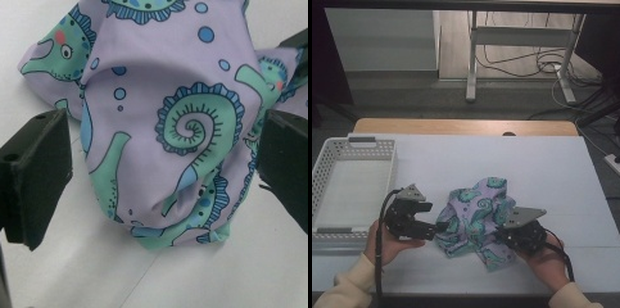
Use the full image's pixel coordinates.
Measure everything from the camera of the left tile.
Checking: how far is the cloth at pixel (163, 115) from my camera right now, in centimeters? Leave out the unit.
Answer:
13.5
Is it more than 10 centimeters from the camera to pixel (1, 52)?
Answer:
yes
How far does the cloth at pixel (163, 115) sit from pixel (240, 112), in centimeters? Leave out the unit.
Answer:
3.6
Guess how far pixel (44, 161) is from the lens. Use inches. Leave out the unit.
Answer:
3.4
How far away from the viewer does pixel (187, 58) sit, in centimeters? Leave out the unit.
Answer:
12.4
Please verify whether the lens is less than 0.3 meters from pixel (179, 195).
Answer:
yes
